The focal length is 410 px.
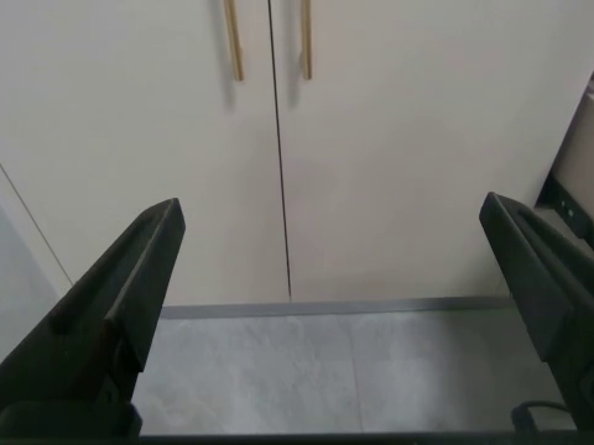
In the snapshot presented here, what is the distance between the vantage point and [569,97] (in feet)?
1.691

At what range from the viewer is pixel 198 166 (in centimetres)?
57.2

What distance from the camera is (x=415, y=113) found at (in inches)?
20.71

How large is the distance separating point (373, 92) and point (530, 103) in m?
0.209

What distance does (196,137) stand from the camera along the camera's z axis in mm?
543

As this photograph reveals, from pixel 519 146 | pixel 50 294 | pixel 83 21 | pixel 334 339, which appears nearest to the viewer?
pixel 83 21

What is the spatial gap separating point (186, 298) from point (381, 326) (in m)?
0.406

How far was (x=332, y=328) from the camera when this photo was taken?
2.801 ft

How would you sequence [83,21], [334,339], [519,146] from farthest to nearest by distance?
[334,339], [519,146], [83,21]

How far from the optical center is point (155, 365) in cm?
79.4

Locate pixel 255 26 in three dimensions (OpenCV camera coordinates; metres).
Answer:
(-0.047, -0.220, 0.454)

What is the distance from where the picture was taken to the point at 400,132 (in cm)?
54.4

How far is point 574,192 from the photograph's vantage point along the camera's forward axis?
0.564 meters

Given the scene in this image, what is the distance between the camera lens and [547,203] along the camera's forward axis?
0.626m

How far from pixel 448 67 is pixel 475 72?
0.036 meters

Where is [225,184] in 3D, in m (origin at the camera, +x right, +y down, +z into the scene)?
(-0.105, -0.056, 0.593)

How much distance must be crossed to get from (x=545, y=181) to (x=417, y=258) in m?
0.235

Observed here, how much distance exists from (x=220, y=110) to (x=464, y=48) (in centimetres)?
30.5

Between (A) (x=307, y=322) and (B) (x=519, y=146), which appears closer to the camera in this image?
(B) (x=519, y=146)

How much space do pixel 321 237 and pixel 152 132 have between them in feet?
0.984

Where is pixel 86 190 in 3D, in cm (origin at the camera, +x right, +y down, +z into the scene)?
(-31.0, -4.6, 59.5)

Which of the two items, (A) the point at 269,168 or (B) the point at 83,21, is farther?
(A) the point at 269,168

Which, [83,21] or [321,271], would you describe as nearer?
[83,21]
